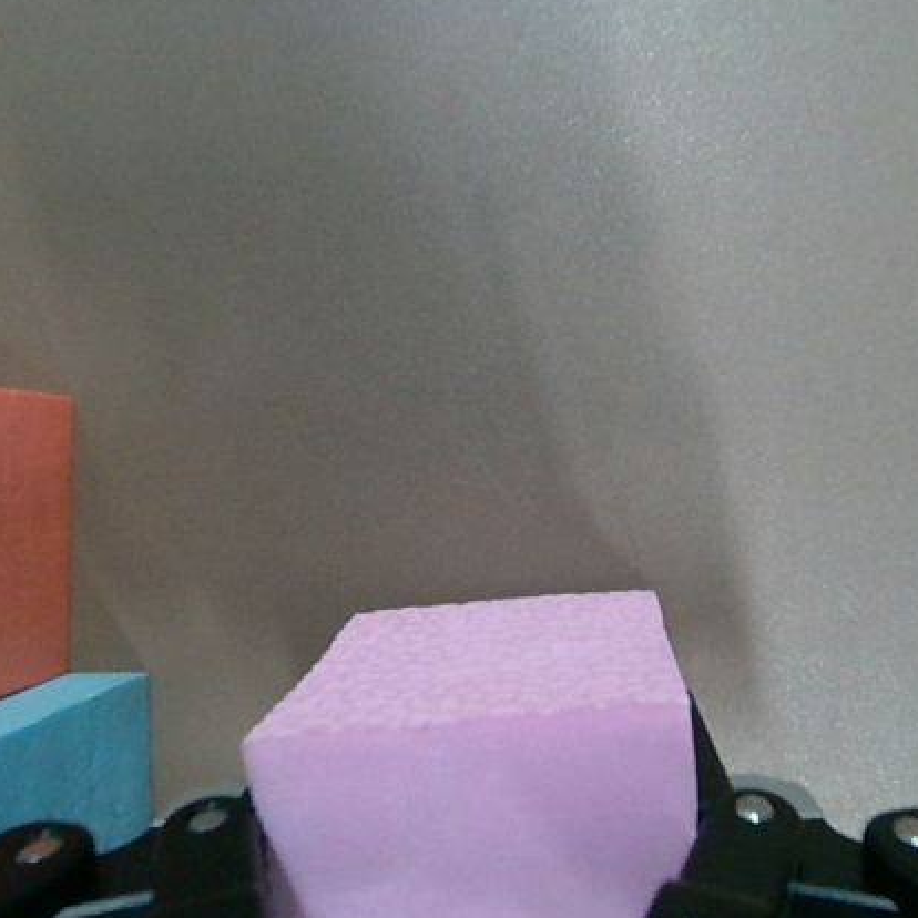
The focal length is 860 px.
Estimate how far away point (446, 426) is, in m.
0.179
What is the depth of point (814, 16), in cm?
17.9
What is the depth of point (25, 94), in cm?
19.2
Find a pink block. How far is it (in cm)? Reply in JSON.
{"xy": [475, 774], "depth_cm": 11.0}
